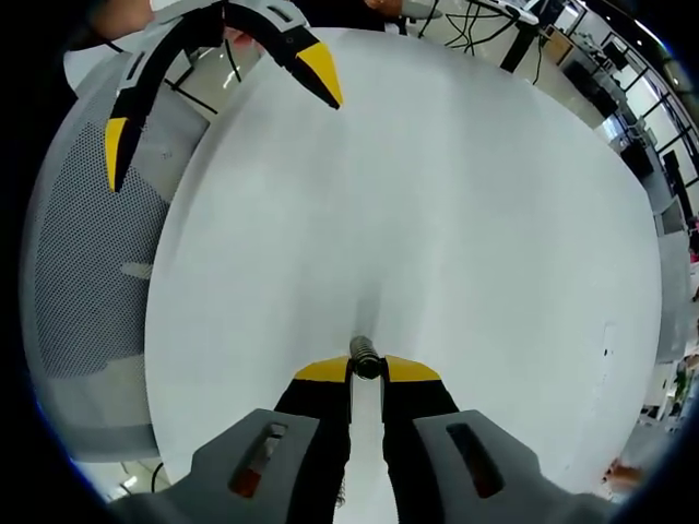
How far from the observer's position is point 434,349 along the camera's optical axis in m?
0.165

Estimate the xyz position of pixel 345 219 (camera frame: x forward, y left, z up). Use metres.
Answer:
(0.182, 0.011, 0.030)

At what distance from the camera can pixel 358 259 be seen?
0.579ft

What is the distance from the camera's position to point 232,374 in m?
0.150

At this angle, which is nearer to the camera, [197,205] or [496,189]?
[197,205]

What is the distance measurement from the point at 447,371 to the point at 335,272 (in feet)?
0.396

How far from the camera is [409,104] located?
0.217m

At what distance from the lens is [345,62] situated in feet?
0.762

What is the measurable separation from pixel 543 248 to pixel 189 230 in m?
0.356

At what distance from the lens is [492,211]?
194 mm

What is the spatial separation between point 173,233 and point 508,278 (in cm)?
32.2

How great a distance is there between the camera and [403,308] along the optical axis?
17.1 cm

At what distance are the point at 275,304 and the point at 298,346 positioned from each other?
37 millimetres

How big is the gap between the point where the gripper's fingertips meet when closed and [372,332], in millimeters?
41

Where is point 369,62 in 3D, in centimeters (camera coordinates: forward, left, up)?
(23.5, -1.4, 26.9)

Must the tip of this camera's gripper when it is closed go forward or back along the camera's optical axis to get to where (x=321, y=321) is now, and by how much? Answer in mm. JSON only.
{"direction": "forward", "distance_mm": 40}

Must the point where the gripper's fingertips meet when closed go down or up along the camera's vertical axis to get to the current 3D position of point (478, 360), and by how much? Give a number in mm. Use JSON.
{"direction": "down", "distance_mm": 26}

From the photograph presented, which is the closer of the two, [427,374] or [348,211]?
[427,374]

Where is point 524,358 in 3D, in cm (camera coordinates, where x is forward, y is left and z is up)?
(16.5, -15.9, -9.7)

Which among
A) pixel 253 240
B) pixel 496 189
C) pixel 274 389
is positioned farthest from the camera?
pixel 496 189

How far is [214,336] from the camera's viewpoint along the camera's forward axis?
0.156 m

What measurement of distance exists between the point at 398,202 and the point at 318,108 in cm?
13.8

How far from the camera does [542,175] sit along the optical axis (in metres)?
0.213

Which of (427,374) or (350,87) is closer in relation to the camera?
(427,374)

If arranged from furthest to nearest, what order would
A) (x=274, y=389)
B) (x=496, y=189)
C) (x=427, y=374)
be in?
(x=496, y=189) → (x=274, y=389) → (x=427, y=374)

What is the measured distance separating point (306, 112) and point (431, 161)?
5.48 inches

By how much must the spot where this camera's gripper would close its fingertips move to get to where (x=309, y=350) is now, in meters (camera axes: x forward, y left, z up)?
(0.034, 0.041, -0.008)
